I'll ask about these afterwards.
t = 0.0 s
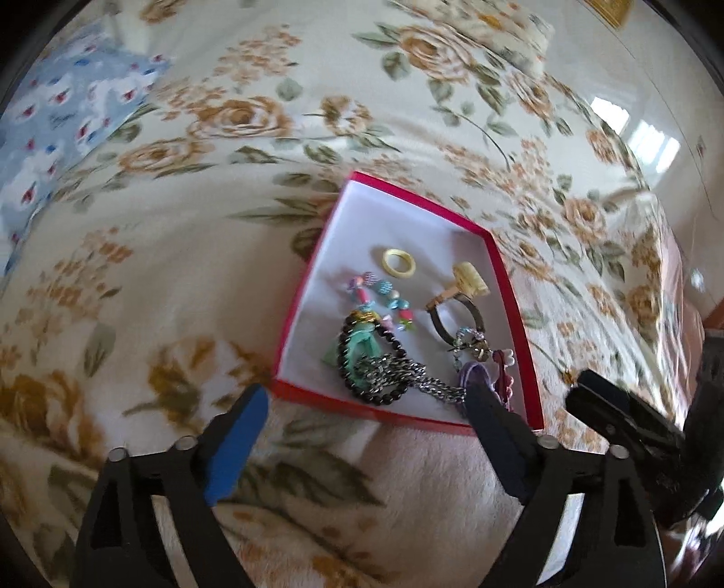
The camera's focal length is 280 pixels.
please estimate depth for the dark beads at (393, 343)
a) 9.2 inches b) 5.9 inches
a
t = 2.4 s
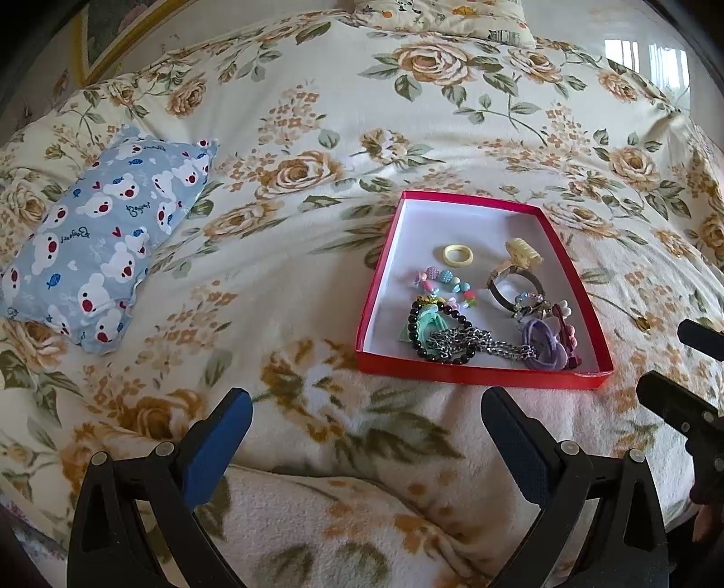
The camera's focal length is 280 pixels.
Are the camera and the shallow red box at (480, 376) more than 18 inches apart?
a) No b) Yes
a
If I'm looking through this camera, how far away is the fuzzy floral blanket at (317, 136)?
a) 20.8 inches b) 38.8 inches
a
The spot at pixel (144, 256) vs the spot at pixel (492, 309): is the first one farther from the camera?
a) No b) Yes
b
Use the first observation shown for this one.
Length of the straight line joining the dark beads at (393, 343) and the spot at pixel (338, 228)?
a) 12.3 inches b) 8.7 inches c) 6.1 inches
c
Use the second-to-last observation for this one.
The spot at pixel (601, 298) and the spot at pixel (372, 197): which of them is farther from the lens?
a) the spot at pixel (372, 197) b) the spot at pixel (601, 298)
b
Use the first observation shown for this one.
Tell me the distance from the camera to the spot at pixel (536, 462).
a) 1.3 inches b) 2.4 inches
b
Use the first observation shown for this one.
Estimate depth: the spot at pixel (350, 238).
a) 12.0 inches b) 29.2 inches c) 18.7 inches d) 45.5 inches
a
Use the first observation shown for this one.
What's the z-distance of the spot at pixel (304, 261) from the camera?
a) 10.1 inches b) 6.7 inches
a
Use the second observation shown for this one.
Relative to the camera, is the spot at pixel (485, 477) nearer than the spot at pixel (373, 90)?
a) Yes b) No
a
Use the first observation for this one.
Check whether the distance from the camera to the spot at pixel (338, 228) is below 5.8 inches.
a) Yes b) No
b
